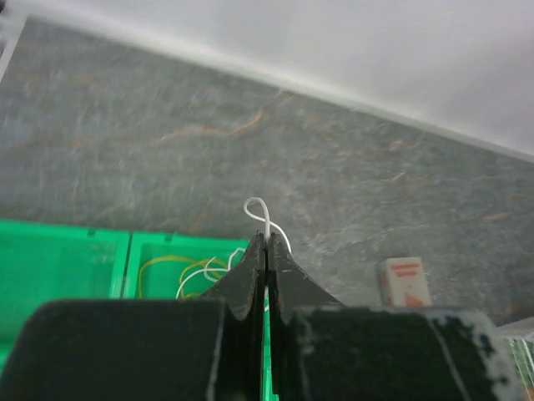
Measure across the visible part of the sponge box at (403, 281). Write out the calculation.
Actual size ~ 7.2 cm
Edge pixels: (380, 283), (426, 281)
Apparent size = sqrt((426 - 380)**2 + (283 - 281)**2) = 46 px
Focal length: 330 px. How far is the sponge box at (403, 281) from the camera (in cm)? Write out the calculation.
Distance = focal length * actual size / apparent size = 330 * 7.2 / 46 = 51.7 cm
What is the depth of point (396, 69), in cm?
54.9
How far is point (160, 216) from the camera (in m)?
0.420
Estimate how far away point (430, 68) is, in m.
0.544
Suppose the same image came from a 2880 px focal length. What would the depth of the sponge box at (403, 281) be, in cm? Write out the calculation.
Distance = focal length * actual size / apparent size = 2880 * 7.2 / 46 = 450.8 cm
